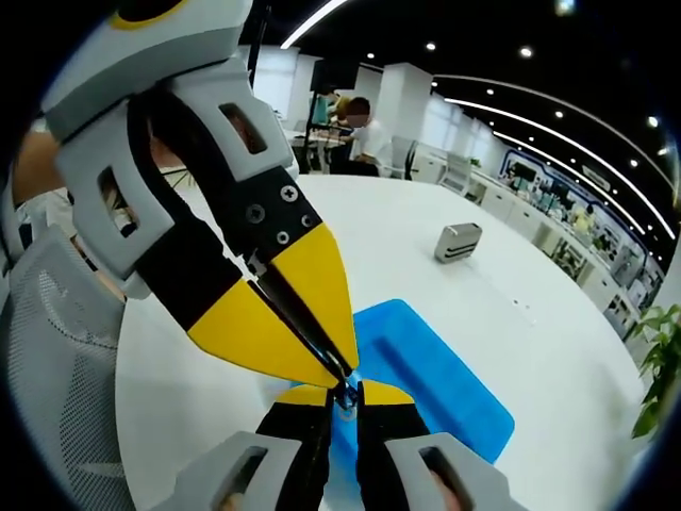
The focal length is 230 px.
**Tell me how far into the scene the point at (276,97) sits, measured from the camera. (in centimetres)**
309.3 centimetres

**Locate any container and estimate the distance from the camera (centimetres). It may not be in the frame, in which case answer "skip".**
(447,389), 16.9 centimetres

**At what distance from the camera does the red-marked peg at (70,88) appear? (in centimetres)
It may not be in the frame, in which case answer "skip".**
skip

